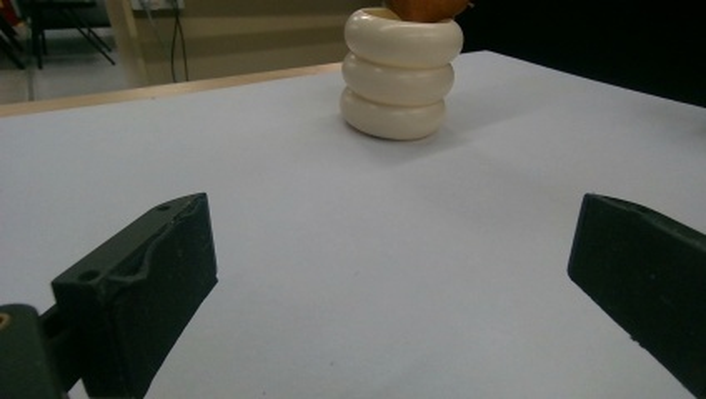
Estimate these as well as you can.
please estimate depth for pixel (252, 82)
Roughly 18.7 inches.
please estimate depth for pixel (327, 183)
Roughly 10.5 inches.
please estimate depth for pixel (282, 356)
Roughly 6.0 inches.
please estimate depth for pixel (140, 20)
Roughly 51.2 inches.
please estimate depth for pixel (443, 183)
Roughly 11.0 inches.
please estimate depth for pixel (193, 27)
Roughly 54.3 inches.
